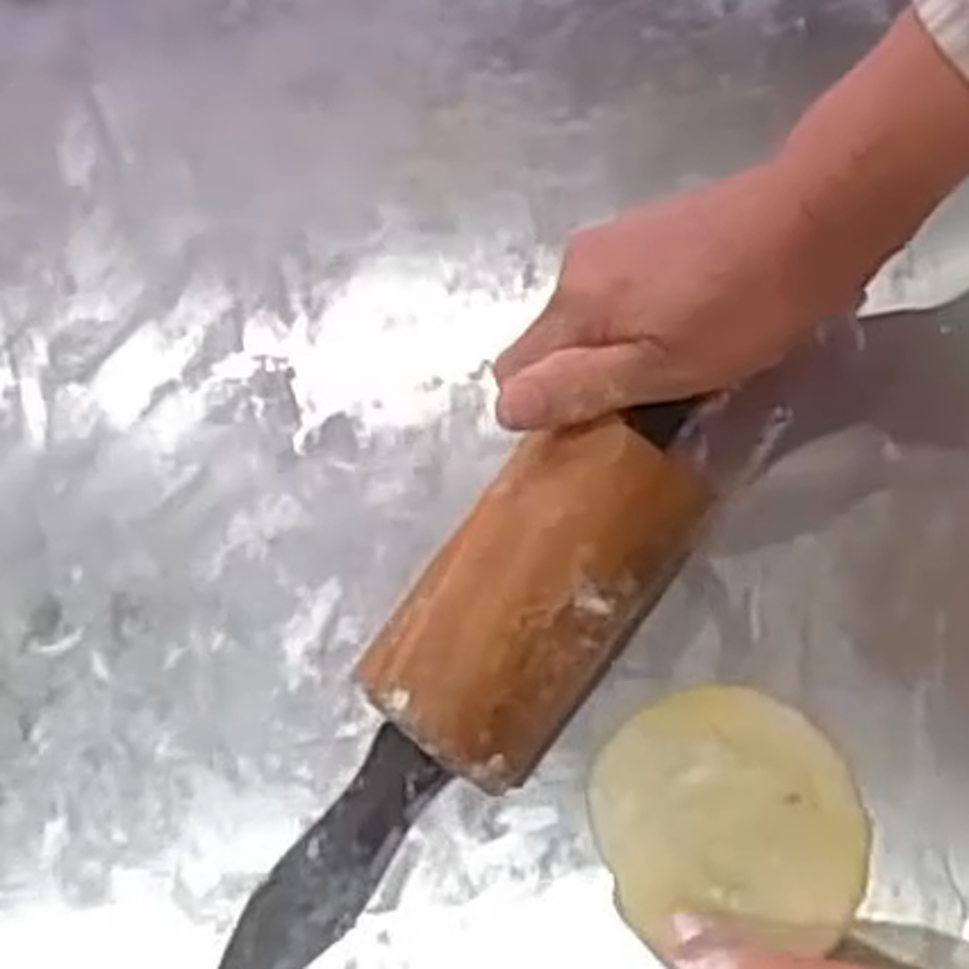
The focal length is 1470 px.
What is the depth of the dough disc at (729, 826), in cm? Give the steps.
Endpoints: (589, 826), (872, 826)
Physical size ~ 9.3 cm
Size in pixels = 872 - 589 = 283 px
Depth = focal length * physical size / size in pixels = 1470 * 9.3 / 283 = 48.3 cm
